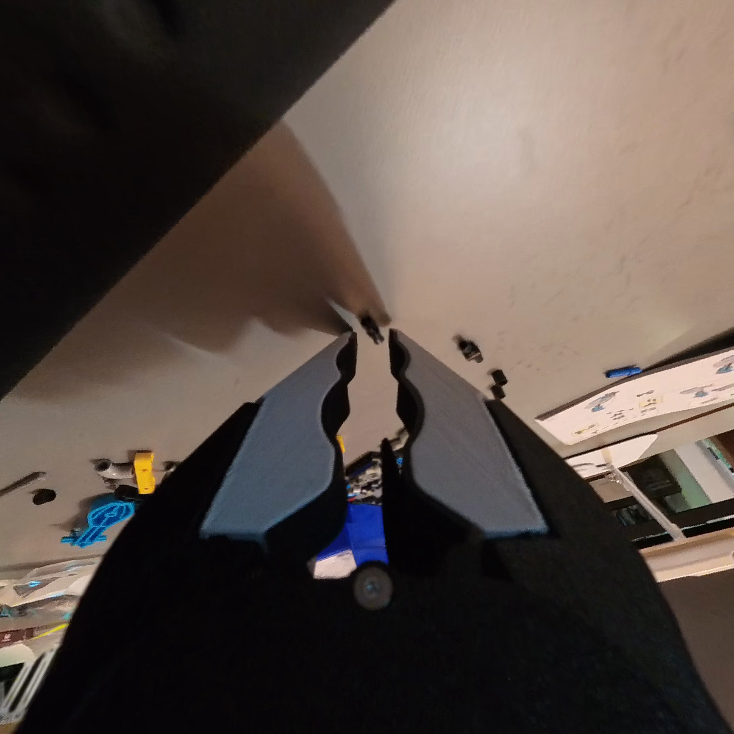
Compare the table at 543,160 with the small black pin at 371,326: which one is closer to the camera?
The table, it seems.

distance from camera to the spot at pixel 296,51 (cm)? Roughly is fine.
7 cm or so.

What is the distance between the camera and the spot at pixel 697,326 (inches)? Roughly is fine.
Maybe 8 in.

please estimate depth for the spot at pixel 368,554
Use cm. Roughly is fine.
The depth is 36 cm.

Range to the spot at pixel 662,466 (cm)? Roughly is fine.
352 cm from the camera.

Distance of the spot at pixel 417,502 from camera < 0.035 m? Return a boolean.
False

